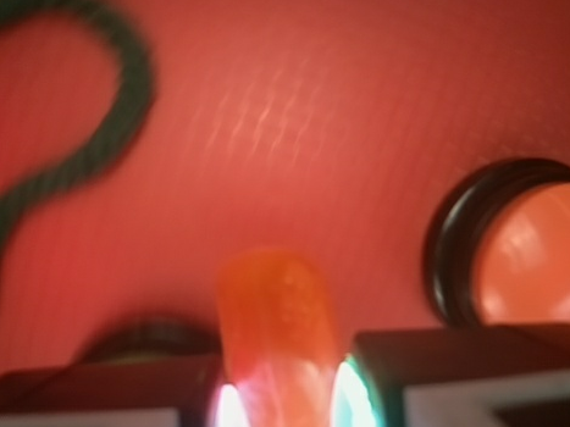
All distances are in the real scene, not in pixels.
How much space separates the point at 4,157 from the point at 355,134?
0.494 feet

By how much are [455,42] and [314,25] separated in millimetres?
62

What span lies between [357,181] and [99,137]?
11.0cm

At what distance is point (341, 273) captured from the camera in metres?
0.184

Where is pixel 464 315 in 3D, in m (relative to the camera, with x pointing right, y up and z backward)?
(0.074, -0.042, -0.161)

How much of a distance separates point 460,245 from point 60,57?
18.0cm

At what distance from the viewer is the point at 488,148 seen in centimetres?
18.1

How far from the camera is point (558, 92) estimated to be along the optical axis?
0.593 ft

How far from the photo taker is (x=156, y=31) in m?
0.167

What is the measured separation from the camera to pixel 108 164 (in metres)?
0.170

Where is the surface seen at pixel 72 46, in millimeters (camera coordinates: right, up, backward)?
(-87, 69, -165)

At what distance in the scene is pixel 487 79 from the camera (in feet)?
0.584

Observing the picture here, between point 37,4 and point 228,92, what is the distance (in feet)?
0.282

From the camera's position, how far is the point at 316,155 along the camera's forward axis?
0.177m

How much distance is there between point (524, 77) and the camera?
0.179m

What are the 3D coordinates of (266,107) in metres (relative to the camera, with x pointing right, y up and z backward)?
(-0.008, 0.044, -0.173)

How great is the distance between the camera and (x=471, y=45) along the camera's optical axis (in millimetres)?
176
